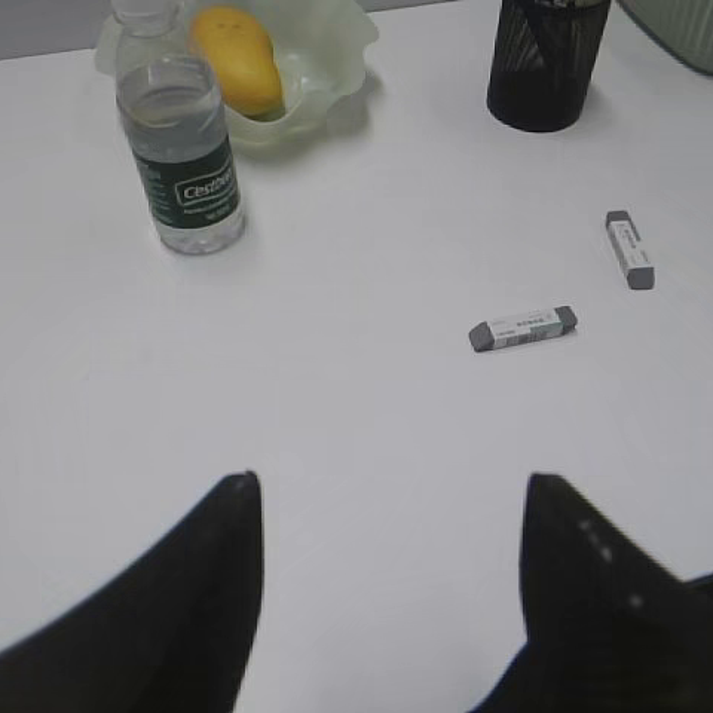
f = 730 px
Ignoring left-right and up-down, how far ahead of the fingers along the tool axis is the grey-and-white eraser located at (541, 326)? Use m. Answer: 0.309 meters
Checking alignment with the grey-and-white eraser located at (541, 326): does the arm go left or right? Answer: right
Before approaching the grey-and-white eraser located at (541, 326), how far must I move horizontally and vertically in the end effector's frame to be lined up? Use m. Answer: 0.095 meters right / 0.082 meters down
